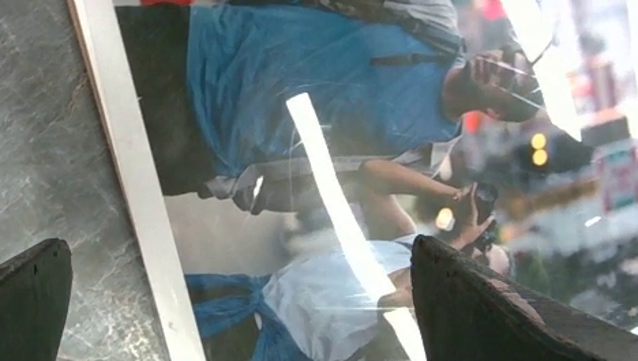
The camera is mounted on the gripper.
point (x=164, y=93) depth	262mm.
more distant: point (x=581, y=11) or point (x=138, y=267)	Point (x=581, y=11).
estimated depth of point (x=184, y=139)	268mm.
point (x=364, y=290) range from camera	308mm.
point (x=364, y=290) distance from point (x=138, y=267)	115mm.
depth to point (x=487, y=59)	315mm.
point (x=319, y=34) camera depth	284mm.
